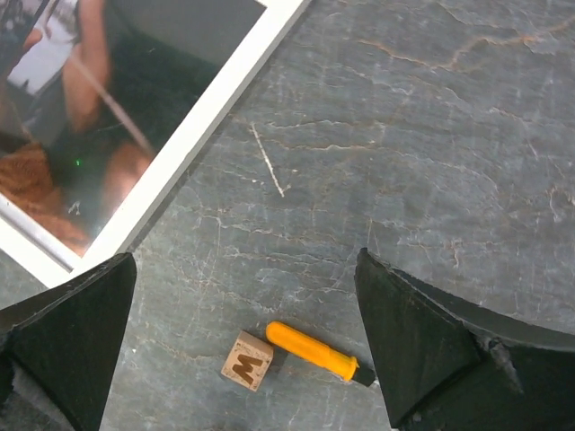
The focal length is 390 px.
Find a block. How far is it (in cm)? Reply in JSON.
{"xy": [251, 355], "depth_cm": 28.9}
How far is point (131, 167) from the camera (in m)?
0.334
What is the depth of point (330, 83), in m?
0.332
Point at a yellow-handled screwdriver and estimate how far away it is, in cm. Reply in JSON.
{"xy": [282, 336], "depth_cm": 30.4}
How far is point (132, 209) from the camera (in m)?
0.331
